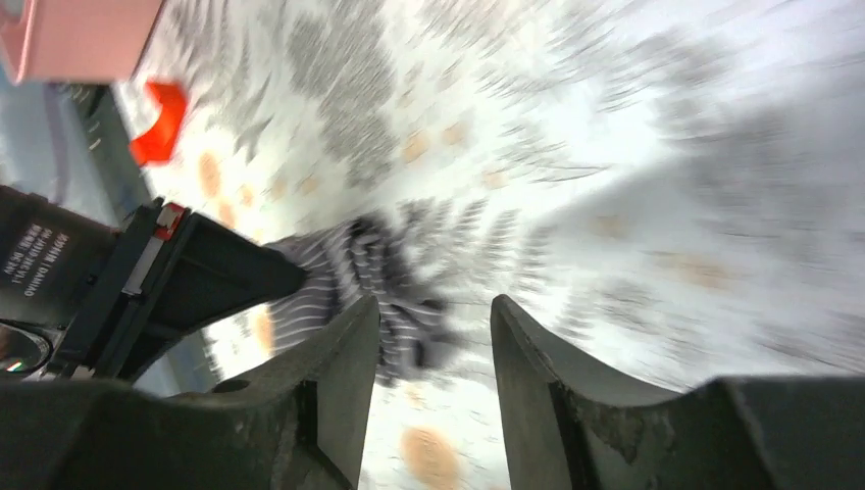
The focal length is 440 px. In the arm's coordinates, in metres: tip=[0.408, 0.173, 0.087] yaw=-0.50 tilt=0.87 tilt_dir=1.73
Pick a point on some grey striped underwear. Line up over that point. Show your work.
Grey striped underwear: at (350, 255)
Going straight down, the gripper lands at: (536, 256)
Error right in the picture ≈ -0.119 m
Error up in the picture ≈ -0.014 m
Picture right, in the arm's axes = (cos(yaw), sin(yaw)) = (cos(-0.50), sin(-0.50)) = (0.878, -0.479)
Picture up, in the arm's axes = (-sin(yaw), cos(yaw)) = (0.479, 0.878)
Move = error right × picture right + error up × picture up = -0.119 × (0.878, -0.479) + (-0.014) × (0.479, 0.878) = (-0.111, 0.045) m
Target = tip + move = (0.408, 0.173) + (-0.111, 0.045) = (0.297, 0.218) m
Distance to move = √((-0.111)² + 0.045²) = 0.120 m
Already lined up (within 0.02 m)? 0.120 ≥ 0.02, so no
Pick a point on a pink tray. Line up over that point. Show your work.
Pink tray: at (73, 40)
Going straight down, the gripper lands at: (536, 256)
Error right in the picture ≈ -0.392 m
Error up in the picture ≈ 0.142 m
Picture right, in the arm's axes = (cos(yaw), sin(yaw)) = (cos(-0.50), sin(-0.50)) = (0.878, -0.479)
Picture up, in the arm's axes = (-sin(yaw), cos(yaw)) = (0.479, 0.878)
Move = error right × picture right + error up × picture up = -0.392 × (0.878, -0.479) + 0.142 × (0.479, 0.878) = (-0.276, 0.312) m
Target = tip + move = (0.408, 0.173) + (-0.276, 0.312) = (0.132, 0.485) m
Distance to move = √((-0.276)² + 0.312²) = 0.417 m
Already lined up (within 0.02 m)? 0.417 ≥ 0.02, so no
